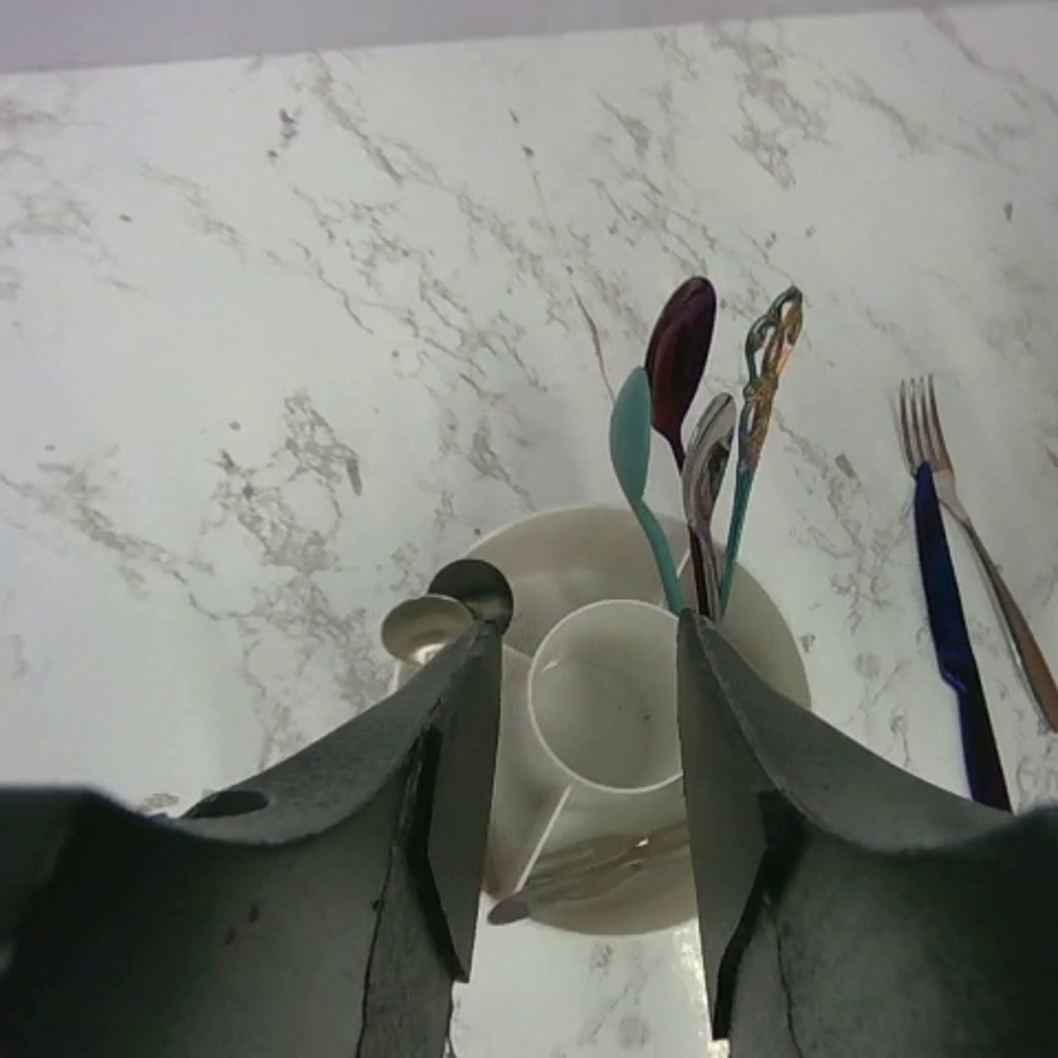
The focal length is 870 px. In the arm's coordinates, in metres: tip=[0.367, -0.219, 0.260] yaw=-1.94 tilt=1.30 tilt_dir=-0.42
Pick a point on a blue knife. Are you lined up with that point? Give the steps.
Blue knife: pixel (940, 574)
Going straight down, the gripper lands at: (495, 803)
Offset right in the picture: about 0.221 m
Offset up in the picture: about 0.113 m
Picture right, in the arm's axes = (cos(yaw), sin(yaw)) = (cos(-1.94), sin(-1.94)) = (-0.361, -0.933)
Picture up, in the arm's axes = (-sin(yaw), cos(yaw)) = (0.933, -0.361)
Move = offset right * picture right + offset up * picture up = 0.221 * (-0.361, -0.933) + 0.113 * (0.933, -0.361) = (0.026, -0.247) m
New position = tip + move = (0.367, -0.219) + (0.026, -0.247) = (0.393, -0.466) m
Distance to move = sqrt(0.026^2 + (-0.247)^2) = 0.248 m
Lined up (within 0.02 m)? 0.248 >= 0.02, so no
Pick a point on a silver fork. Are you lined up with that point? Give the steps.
Silver fork: pixel (924, 446)
Going straight down, the gripper lands at: (495, 803)
Offset right in the picture: about 0.224 m
Offset up in the picture: about 0.188 m
Picture right, in the arm's axes = (cos(yaw), sin(yaw)) = (cos(-1.94), sin(-1.94)) = (-0.361, -0.933)
Picture up, in the arm's axes = (-sin(yaw), cos(yaw)) = (0.933, -0.361)
Move = offset right * picture right + offset up * picture up = 0.224 * (-0.361, -0.933) + 0.188 * (0.933, -0.361) = (0.095, -0.277) m
New position = tip + move = (0.367, -0.219) + (0.095, -0.277) = (0.462, -0.496) m
Distance to move = sqrt(0.095^2 + (-0.277)^2) = 0.293 m
Lined up (within 0.02 m)? 0.293 >= 0.02, so no
